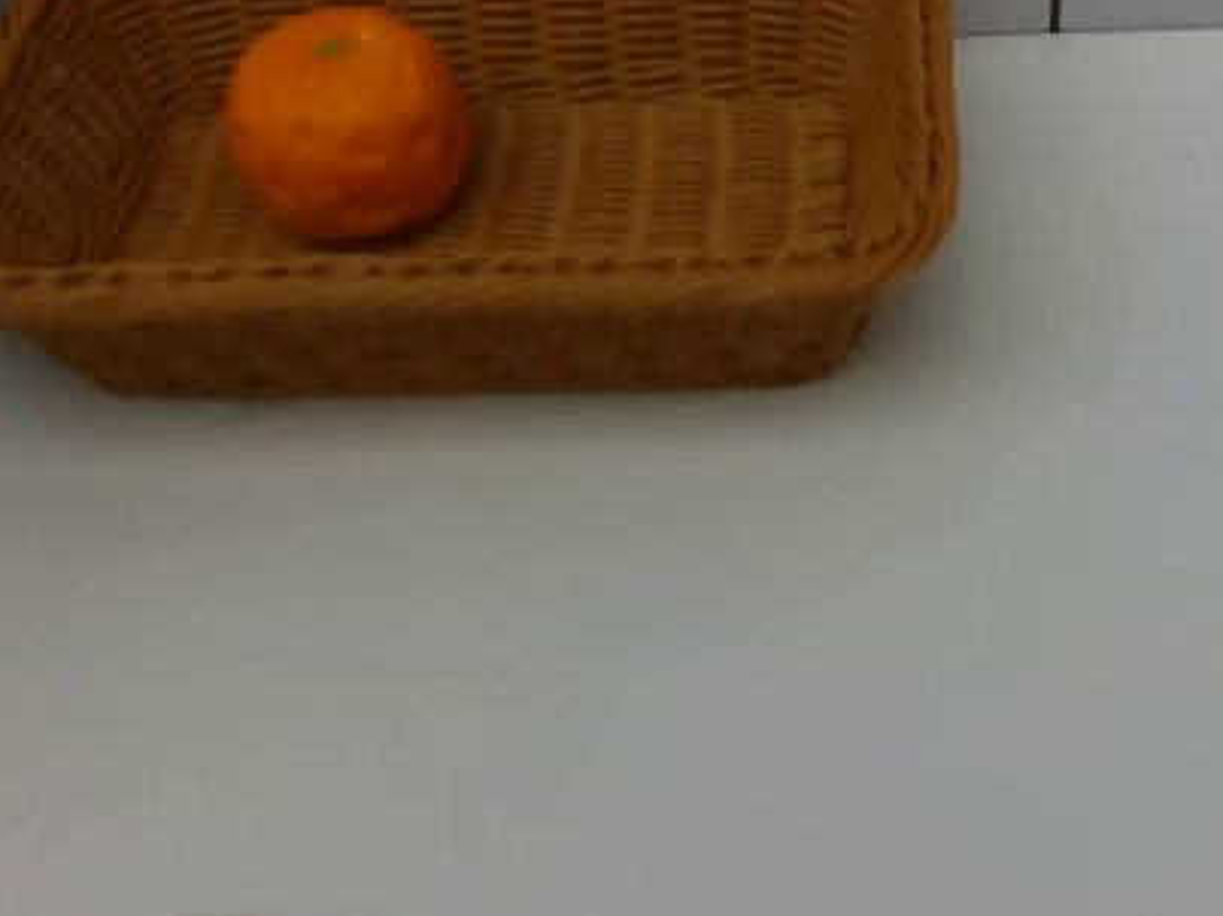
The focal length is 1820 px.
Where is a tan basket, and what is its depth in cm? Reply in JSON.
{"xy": [711, 86], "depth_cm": 63.8}
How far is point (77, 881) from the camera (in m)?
0.45
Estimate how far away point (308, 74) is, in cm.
56.0
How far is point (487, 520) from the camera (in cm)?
52.3
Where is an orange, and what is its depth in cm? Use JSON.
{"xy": [347, 122], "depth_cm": 55.7}
